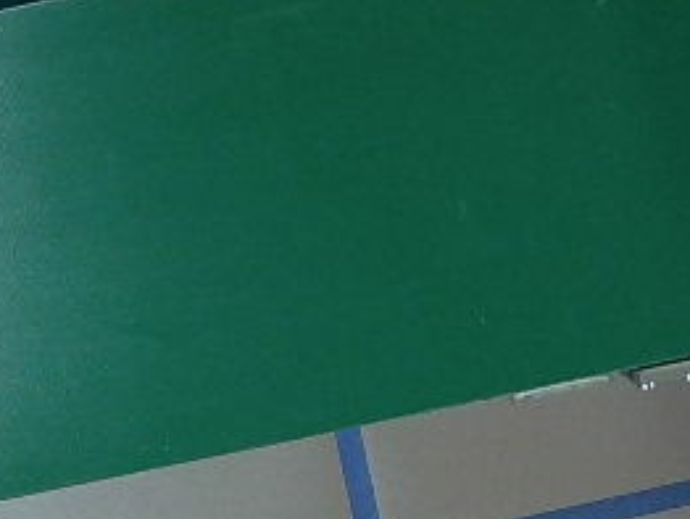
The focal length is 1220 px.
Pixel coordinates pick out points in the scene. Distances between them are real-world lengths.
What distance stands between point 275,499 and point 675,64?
21.6 cm

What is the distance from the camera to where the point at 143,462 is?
388 mm

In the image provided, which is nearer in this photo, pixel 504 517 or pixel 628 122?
pixel 628 122

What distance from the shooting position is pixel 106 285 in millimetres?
384

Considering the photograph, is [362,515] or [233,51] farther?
[362,515]

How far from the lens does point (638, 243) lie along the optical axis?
38.7cm

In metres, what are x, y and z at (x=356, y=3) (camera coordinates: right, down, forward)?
(0.003, -0.077, 0.378)

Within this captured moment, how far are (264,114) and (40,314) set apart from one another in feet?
0.309

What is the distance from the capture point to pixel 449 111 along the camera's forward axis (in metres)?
0.382

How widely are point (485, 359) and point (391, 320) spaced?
0.033m

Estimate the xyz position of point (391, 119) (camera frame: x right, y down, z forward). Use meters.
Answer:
(0.014, -0.043, 0.382)

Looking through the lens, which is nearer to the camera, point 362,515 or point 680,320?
point 680,320

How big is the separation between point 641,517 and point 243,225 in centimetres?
20.5

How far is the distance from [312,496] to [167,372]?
0.108 metres

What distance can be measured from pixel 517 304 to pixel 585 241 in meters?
0.029

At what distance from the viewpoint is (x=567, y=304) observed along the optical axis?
38.8 centimetres

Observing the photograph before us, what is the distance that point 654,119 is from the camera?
0.384 meters

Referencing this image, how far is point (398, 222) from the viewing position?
1.261 ft

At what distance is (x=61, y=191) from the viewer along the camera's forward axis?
38.1cm

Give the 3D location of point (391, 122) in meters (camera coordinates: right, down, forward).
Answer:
(0.014, -0.042, 0.382)

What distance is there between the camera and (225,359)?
386 mm
